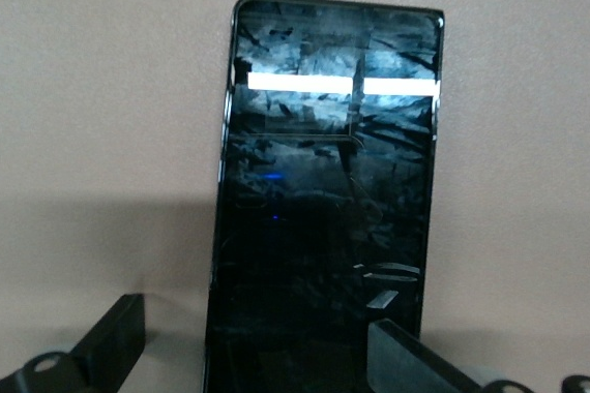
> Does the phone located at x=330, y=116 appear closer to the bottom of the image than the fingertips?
nope
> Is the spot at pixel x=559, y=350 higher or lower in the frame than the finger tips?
lower
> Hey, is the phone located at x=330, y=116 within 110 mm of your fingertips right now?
yep
